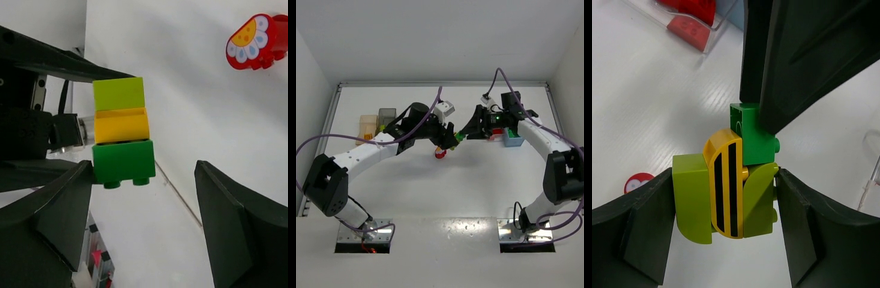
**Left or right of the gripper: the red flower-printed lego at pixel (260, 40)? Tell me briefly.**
Right.

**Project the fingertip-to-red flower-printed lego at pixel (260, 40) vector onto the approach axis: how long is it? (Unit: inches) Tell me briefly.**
About 5.6 in.

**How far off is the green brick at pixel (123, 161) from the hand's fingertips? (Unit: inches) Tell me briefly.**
Roughly 0.4 in.

